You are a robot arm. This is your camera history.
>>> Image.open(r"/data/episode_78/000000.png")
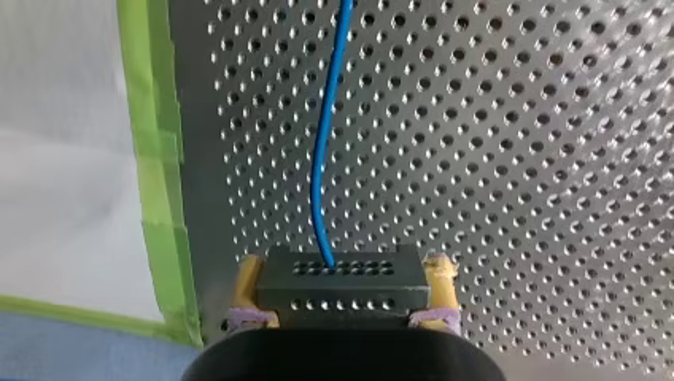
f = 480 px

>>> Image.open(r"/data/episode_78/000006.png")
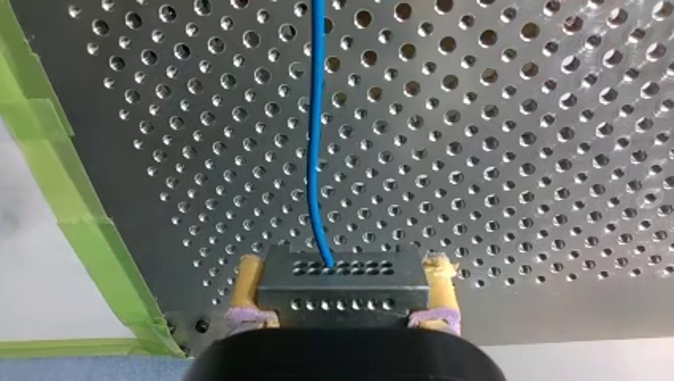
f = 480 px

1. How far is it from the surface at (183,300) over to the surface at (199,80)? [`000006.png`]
My estimate is 7.3 inches.
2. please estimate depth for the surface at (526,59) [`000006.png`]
Somewhere near 9.6 inches.
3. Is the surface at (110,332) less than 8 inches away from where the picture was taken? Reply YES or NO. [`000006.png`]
NO
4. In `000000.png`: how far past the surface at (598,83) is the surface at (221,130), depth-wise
Around 2.9 inches deeper.
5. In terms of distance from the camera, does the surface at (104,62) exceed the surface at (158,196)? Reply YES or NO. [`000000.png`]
NO
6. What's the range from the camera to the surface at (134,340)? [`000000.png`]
That's 19.7 inches.
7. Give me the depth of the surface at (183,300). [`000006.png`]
Around 14.8 inches.
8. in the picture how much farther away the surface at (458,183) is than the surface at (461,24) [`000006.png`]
Close to 2.1 inches.
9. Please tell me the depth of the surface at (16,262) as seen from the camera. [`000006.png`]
Estimated at 14.0 inches.
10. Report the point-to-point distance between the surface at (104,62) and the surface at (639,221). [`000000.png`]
15.9 inches or so.
